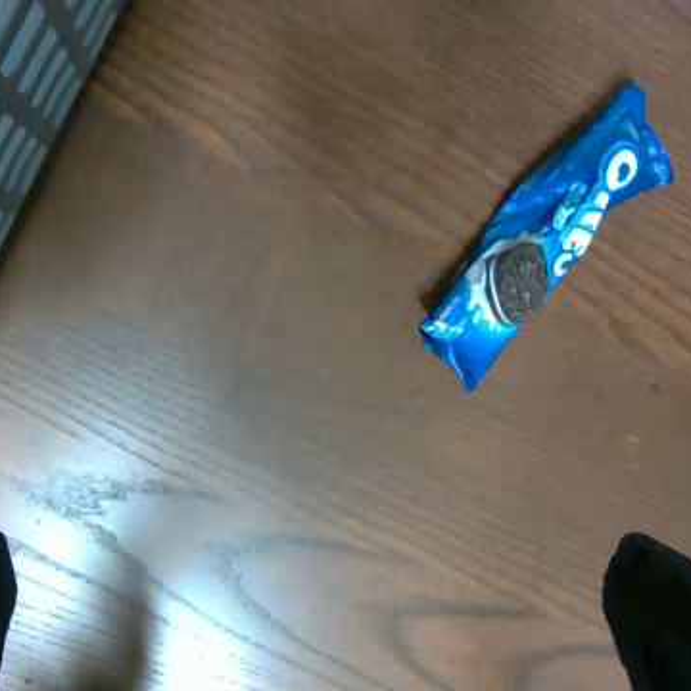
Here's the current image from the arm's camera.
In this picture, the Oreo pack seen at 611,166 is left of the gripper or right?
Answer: right
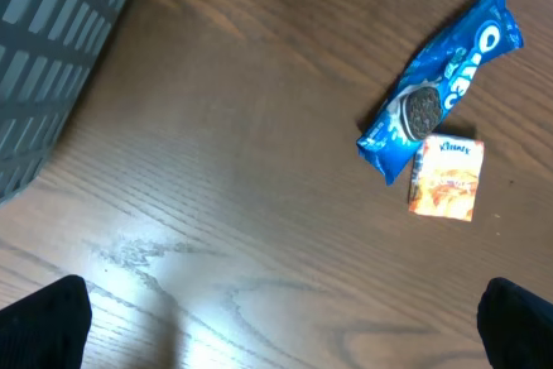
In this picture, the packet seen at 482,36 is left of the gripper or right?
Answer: right
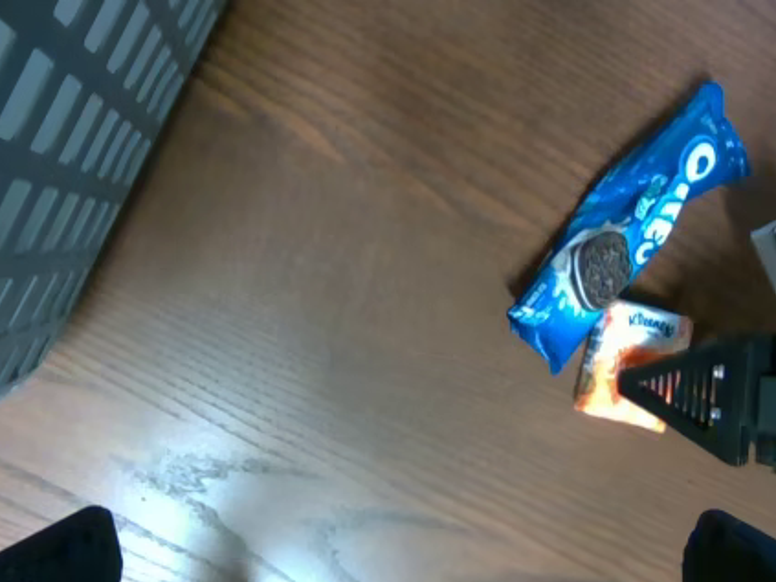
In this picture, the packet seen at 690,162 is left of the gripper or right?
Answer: right
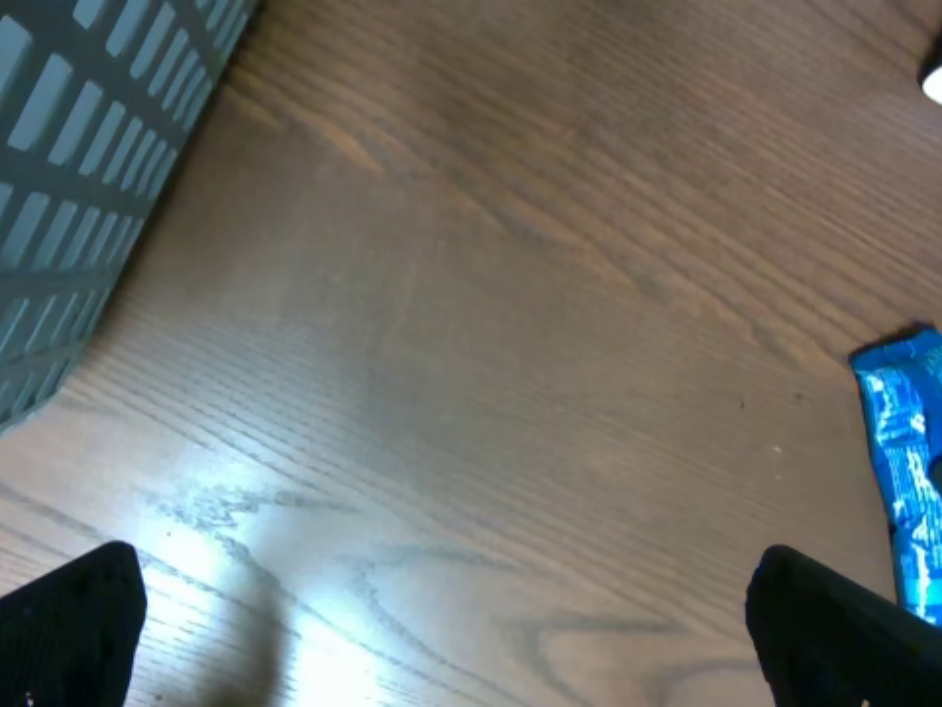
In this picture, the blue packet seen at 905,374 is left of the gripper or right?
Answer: right
